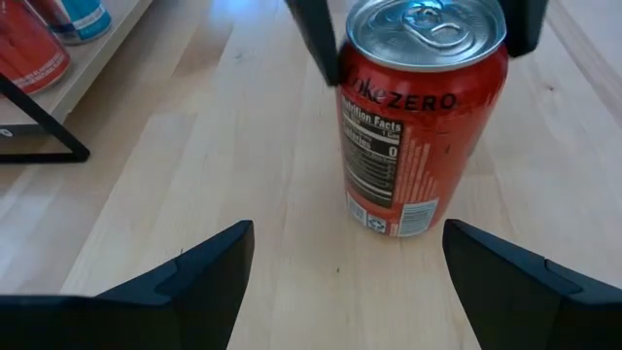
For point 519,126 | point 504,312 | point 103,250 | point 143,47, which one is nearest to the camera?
point 504,312

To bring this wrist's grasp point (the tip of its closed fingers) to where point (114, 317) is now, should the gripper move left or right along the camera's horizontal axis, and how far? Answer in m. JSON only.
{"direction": "left", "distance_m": 0.038}

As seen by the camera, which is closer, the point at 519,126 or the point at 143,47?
the point at 519,126

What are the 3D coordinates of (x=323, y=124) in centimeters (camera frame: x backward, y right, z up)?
(-25.8, 0.8, 4.4)

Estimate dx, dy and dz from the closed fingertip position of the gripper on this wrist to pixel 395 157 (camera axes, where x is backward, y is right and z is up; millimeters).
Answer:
(-19, 23, 28)

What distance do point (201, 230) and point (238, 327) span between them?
0.07m

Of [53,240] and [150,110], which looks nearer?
[53,240]

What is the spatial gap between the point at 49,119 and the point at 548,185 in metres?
0.35

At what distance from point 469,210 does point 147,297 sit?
194 millimetres

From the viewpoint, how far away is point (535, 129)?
0.761 feet

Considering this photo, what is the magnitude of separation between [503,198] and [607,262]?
6.0 cm

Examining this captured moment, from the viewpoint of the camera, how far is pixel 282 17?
0.37 meters

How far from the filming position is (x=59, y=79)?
0.25 m

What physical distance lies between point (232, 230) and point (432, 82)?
80 mm

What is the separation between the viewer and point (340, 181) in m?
0.22

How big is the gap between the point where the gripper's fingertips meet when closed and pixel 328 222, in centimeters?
9.8

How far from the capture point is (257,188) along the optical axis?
229mm

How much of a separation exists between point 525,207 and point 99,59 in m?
0.36

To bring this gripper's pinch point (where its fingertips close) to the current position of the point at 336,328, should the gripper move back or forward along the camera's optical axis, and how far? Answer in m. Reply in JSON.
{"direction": "forward", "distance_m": 0.060}

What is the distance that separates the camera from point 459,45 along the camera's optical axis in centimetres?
10.3

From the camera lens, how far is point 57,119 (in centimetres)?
23.8

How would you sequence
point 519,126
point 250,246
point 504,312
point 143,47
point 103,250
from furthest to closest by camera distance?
1. point 143,47
2. point 519,126
3. point 103,250
4. point 250,246
5. point 504,312

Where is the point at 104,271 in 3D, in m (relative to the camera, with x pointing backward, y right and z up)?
(-0.203, -0.136, -0.060)

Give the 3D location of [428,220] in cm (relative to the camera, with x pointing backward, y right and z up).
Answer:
(-17.1, 6.2, -2.3)

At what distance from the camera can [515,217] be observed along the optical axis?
7.66 inches

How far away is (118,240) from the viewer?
0.706ft

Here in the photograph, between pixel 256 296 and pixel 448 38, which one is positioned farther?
pixel 256 296
